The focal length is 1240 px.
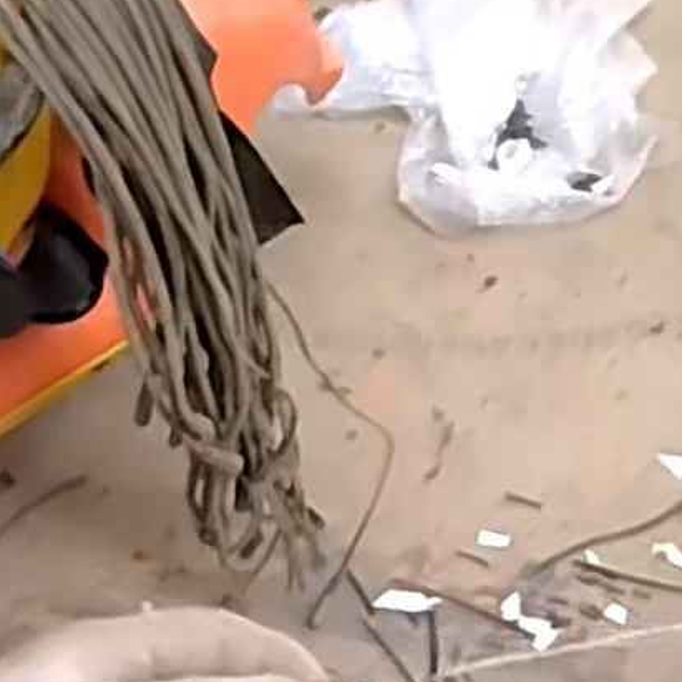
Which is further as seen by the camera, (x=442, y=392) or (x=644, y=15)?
(x=644, y=15)

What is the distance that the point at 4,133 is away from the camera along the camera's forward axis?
0.432 meters

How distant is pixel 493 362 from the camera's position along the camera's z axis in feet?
3.338

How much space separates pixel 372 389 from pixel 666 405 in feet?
0.762

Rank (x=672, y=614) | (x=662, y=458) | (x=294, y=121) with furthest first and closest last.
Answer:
1. (x=294, y=121)
2. (x=662, y=458)
3. (x=672, y=614)

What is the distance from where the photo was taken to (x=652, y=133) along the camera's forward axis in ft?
3.757

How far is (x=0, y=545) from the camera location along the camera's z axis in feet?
3.107

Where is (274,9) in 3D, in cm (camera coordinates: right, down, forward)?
(-4.2, -21.2, 78.2)

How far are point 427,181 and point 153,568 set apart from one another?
16.39 inches

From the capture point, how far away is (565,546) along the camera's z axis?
3.008ft

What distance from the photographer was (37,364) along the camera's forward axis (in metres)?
0.781

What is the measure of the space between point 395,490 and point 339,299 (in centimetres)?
18.5

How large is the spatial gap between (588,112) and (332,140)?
237 millimetres

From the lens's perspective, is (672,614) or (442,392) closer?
(672,614)

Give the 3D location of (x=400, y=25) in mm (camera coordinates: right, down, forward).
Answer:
(58, -309, 1206)

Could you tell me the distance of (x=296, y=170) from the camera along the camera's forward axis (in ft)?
3.679

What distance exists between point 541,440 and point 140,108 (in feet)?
1.883

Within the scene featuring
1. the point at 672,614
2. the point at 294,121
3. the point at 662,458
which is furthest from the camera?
the point at 294,121

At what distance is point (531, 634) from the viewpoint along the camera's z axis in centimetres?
87.2

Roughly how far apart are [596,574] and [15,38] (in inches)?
24.33

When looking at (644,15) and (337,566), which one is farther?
(644,15)

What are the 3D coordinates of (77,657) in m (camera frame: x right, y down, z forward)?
(-0.068, 0.081, 0.320)

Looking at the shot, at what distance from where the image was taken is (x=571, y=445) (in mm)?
973
